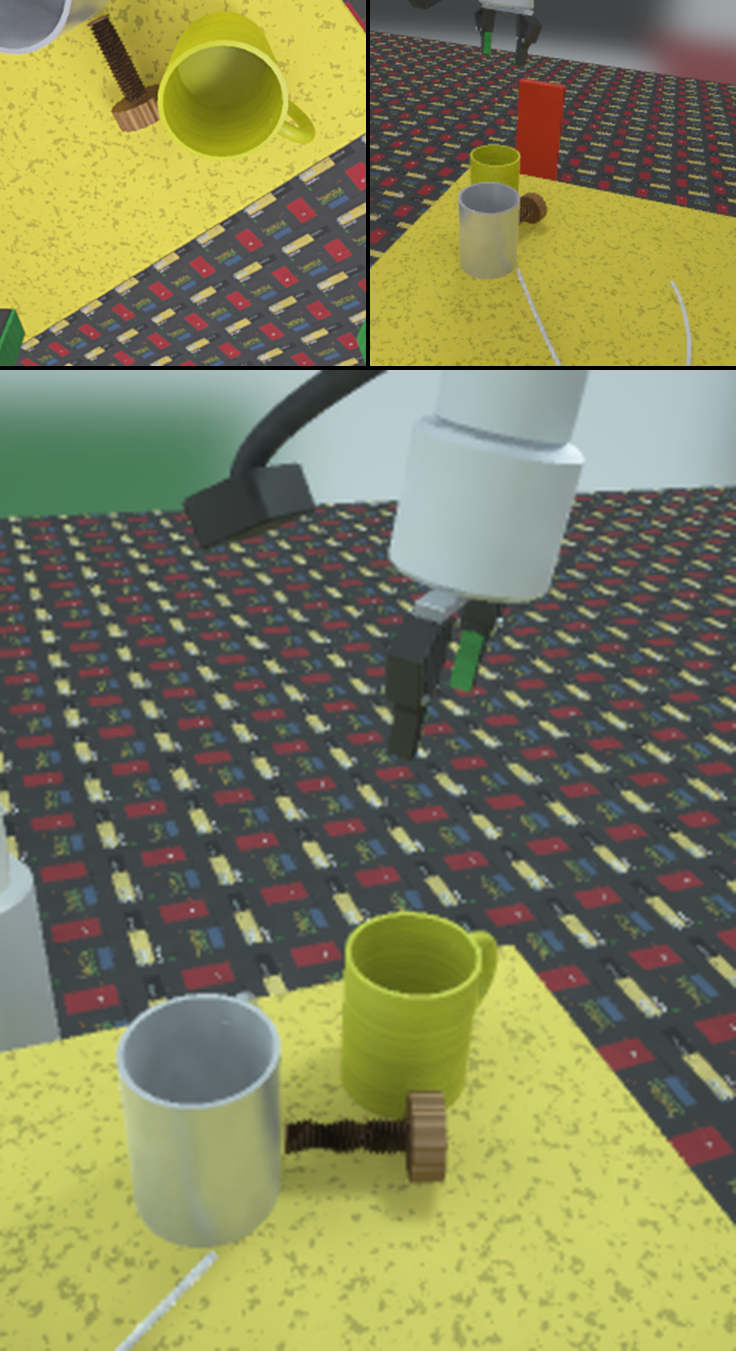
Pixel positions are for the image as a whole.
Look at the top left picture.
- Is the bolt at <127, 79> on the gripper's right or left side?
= left
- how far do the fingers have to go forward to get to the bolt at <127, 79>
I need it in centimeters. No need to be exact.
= 21
